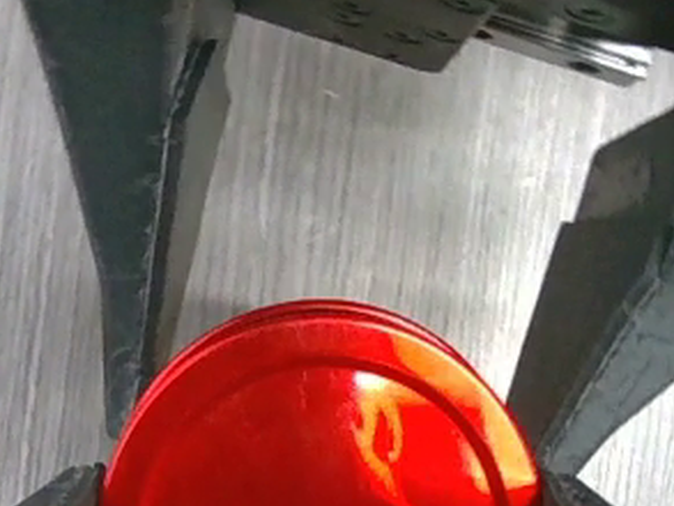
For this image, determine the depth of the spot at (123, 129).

13.1 cm, roughly.

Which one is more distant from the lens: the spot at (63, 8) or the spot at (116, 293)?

That's the spot at (116, 293).

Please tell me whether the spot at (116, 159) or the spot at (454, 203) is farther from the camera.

The spot at (454, 203) is the more distant one.

